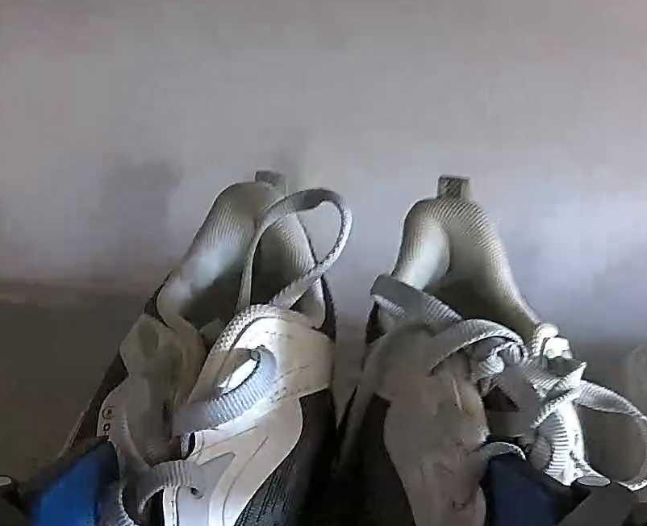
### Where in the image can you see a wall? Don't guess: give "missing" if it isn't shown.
column 297, row 79

